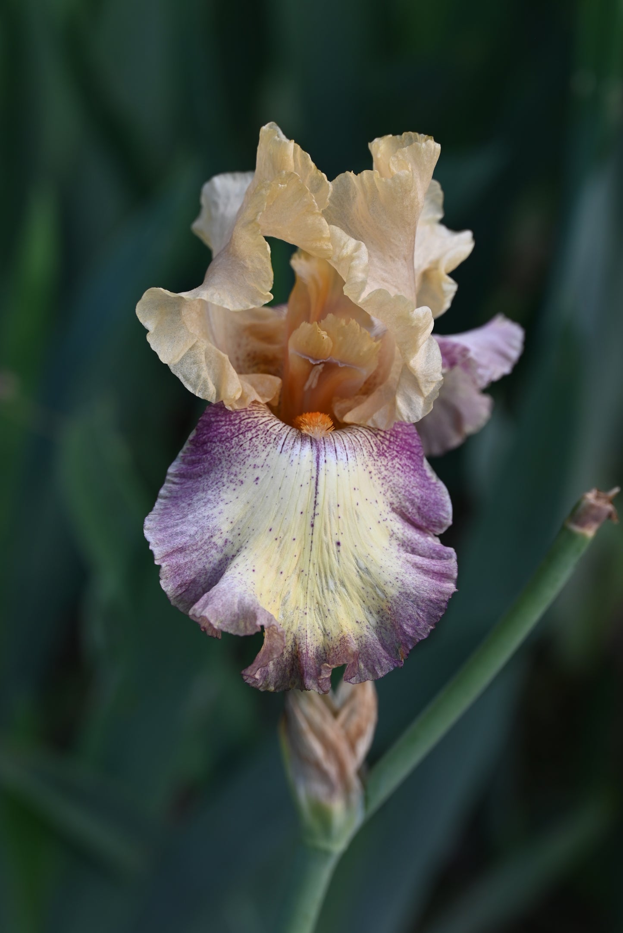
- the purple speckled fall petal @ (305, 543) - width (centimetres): 7.0
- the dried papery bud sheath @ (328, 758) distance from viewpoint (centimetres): 35.1
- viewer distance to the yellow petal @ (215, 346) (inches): 13.5
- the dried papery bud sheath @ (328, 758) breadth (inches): 0.8
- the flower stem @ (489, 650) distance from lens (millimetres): 327
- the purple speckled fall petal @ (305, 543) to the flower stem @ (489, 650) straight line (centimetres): 5.1
